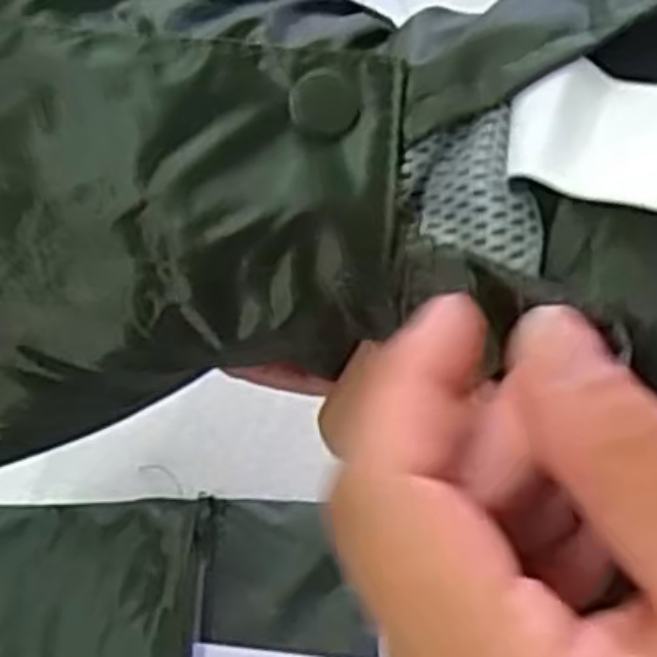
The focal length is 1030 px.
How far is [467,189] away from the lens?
0.667ft

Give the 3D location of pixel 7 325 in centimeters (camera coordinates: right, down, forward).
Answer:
(-6.7, -0.1, 21.5)

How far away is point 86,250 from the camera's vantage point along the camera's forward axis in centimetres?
20.7

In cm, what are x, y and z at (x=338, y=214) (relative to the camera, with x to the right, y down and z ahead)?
(0.2, -2.3, 20.3)

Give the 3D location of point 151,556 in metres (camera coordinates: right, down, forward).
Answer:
(-0.068, 0.086, 0.402)

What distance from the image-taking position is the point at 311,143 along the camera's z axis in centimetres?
20.3

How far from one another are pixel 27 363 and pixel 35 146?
0.153 feet

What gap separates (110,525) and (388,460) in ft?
0.92

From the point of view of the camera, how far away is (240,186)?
203 millimetres

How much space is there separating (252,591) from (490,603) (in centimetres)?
26.2

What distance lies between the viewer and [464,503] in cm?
15.4

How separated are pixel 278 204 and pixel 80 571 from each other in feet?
0.82

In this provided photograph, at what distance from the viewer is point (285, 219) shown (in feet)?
0.66

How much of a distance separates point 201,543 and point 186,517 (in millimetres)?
13

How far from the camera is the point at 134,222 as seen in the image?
0.668 feet

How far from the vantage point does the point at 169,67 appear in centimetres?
20.3

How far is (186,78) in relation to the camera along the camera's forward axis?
7.97 inches

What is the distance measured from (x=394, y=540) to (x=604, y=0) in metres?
0.12
